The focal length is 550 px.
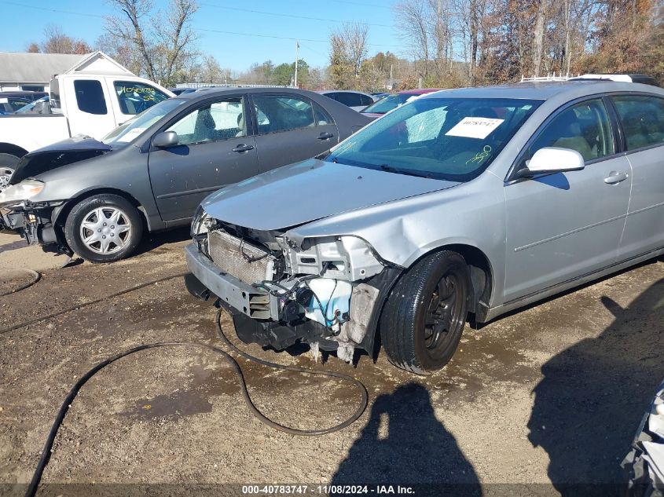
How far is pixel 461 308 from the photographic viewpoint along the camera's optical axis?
345 cm

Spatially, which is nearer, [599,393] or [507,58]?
[599,393]

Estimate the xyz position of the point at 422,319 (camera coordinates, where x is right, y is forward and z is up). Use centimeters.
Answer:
(51, 310, -41)

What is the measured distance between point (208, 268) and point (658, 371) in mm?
2906

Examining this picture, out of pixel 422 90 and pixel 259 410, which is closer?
pixel 259 410

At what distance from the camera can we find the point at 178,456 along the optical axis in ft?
8.96

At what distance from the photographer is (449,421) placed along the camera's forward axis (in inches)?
116

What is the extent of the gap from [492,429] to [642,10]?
32.4m

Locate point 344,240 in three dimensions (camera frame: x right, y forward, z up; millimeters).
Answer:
(67, 2912, 42)

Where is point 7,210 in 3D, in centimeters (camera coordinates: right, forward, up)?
(-343, 575, 40)

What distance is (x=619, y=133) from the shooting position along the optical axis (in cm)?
411

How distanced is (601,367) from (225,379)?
2.39m

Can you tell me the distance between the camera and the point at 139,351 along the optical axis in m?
3.80

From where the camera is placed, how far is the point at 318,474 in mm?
2586

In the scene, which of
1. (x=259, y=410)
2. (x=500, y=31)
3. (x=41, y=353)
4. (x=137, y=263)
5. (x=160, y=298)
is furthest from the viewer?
(x=500, y=31)

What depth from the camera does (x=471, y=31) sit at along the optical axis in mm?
28891

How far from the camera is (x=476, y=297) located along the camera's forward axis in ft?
11.7

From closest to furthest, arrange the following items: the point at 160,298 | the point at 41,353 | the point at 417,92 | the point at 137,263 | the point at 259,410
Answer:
1. the point at 259,410
2. the point at 41,353
3. the point at 160,298
4. the point at 137,263
5. the point at 417,92

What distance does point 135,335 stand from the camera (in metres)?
4.05

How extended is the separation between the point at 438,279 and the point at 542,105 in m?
1.50

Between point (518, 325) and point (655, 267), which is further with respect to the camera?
point (655, 267)

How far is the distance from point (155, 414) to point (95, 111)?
7432 mm

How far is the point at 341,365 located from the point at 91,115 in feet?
24.4
